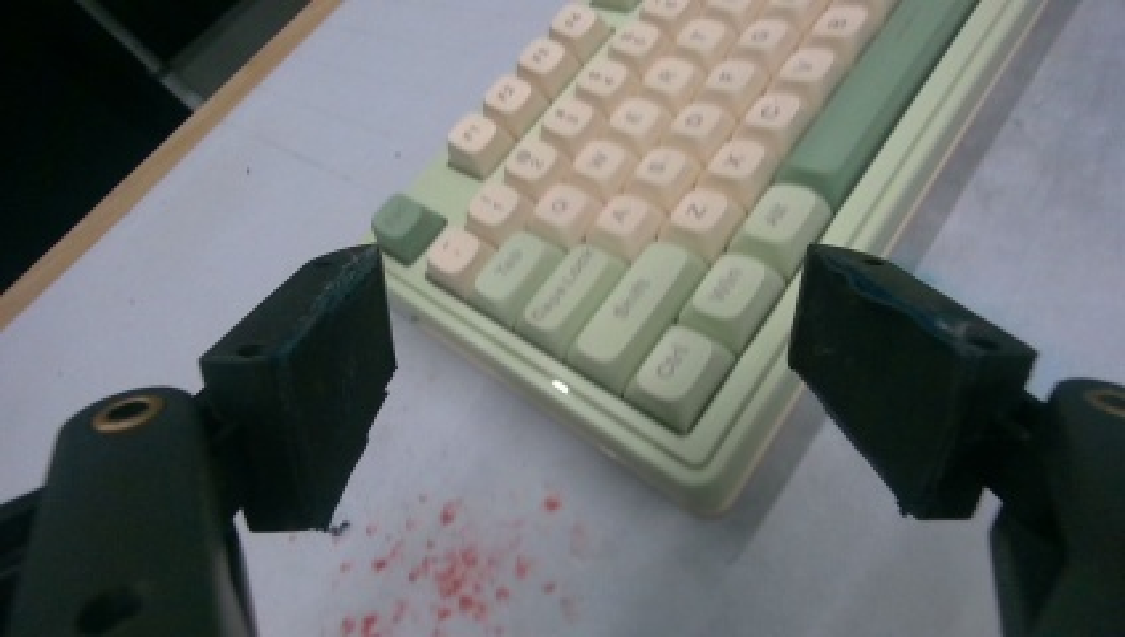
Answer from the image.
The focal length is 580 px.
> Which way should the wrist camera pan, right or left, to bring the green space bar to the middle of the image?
Right
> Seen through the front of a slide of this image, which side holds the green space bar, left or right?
Right
